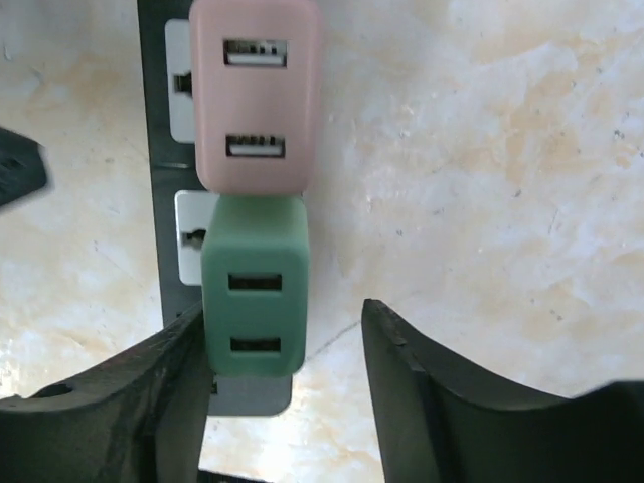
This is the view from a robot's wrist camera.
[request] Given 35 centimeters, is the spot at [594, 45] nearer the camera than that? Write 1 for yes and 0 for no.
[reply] 1
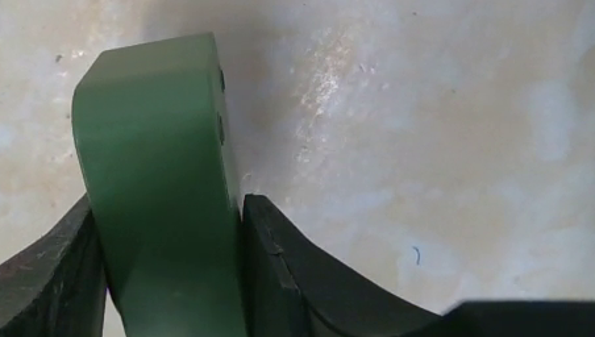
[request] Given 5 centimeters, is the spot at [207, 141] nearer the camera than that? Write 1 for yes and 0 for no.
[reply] 0
